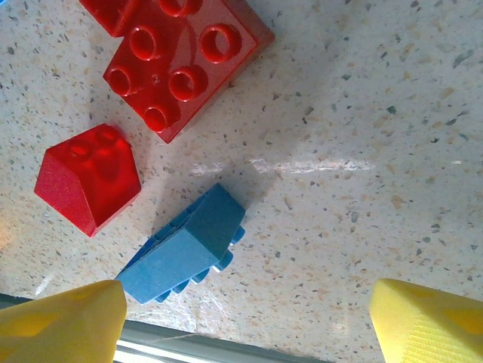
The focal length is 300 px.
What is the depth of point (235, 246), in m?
0.147
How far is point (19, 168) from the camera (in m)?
0.175
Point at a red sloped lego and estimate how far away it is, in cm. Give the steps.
Location: (87, 181)
Edge pixels: (53, 207), (127, 143)
Span in the image = √((127 − 53)² + (207 − 143)²) = 98 px
Real span ≈ 4.1 cm
Distance from the camera = focal length × real span ÷ span in the image = 300 × 4.1 ÷ 98 = 12.6 cm
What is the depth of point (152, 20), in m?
0.082
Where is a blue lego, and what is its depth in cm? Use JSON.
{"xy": [190, 245], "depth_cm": 11.0}
